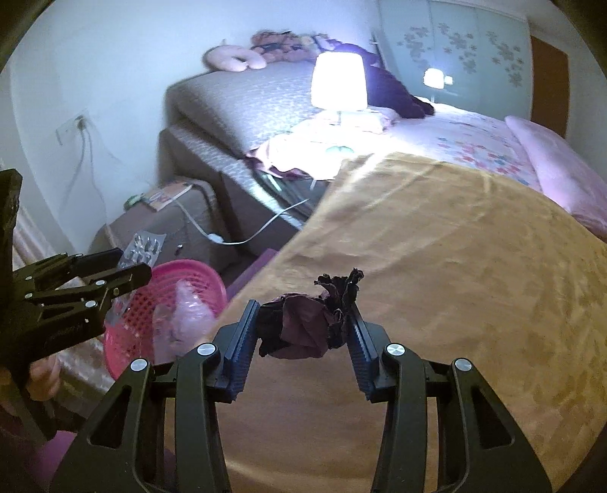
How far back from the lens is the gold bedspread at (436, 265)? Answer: 178 mm
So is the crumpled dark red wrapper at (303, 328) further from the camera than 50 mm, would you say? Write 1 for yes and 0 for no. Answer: 1
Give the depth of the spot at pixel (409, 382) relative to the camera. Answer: 57 mm
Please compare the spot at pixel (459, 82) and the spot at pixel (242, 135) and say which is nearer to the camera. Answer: The spot at pixel (242, 135)
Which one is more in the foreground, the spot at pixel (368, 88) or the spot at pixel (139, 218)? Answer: The spot at pixel (139, 218)
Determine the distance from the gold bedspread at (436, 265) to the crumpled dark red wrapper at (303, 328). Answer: 141 mm
